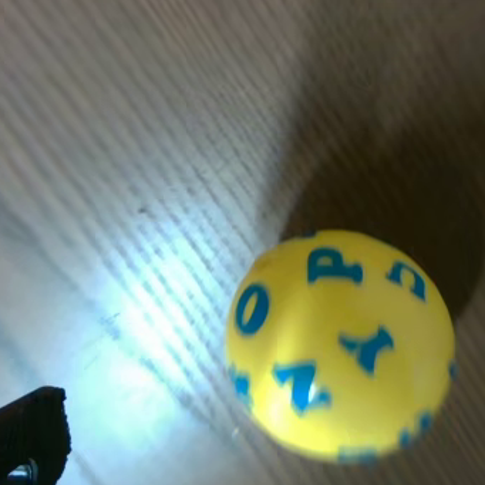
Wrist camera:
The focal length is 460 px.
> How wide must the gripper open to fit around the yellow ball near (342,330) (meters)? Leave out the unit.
0.061
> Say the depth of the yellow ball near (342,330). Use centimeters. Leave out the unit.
11.0
